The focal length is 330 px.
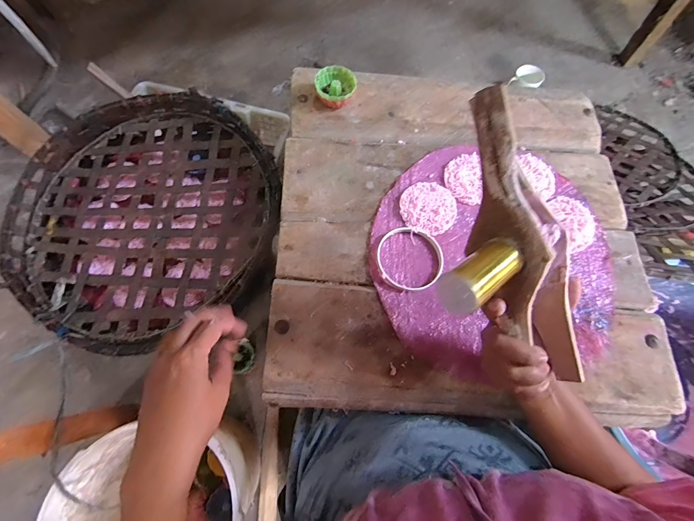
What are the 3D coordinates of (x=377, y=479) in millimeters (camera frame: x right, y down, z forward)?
(34, 241, 362)

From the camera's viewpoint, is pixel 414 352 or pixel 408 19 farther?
pixel 408 19

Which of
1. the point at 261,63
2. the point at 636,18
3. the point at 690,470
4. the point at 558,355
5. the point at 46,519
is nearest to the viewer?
the point at 558,355

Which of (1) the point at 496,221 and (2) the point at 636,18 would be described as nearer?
(1) the point at 496,221

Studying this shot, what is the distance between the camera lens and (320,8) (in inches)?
45.55

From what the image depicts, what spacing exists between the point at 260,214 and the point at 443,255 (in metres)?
0.293

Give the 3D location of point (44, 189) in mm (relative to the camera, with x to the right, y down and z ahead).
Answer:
(-536, -125, 583)

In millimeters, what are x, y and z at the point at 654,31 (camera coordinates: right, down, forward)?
(874, -652, 939)

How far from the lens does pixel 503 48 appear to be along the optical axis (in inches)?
40.85

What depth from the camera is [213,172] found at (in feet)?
1.877

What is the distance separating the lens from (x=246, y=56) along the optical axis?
1.021 metres

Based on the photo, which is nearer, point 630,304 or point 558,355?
point 558,355

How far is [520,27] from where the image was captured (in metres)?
1.054

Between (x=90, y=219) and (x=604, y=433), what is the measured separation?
801mm

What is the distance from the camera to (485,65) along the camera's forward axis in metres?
1.017

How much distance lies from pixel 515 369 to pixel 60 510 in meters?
0.567

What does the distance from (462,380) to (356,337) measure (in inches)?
5.47

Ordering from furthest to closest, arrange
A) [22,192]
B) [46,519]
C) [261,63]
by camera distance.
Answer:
[261,63], [22,192], [46,519]

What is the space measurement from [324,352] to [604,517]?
28.1 centimetres

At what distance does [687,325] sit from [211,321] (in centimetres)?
94.5

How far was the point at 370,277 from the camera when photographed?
0.438 m

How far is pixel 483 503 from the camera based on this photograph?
0.264 meters

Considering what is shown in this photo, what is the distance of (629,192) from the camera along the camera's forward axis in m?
0.766
